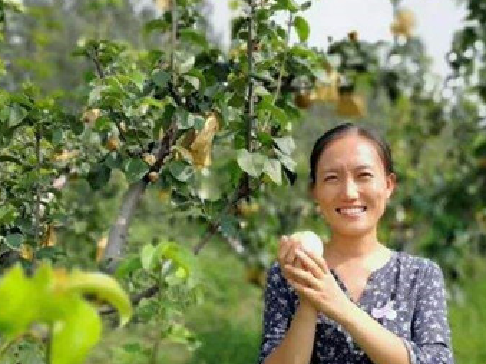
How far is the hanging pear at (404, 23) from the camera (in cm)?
398.4
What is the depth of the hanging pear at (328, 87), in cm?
236.3
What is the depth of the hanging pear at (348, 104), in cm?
268.9
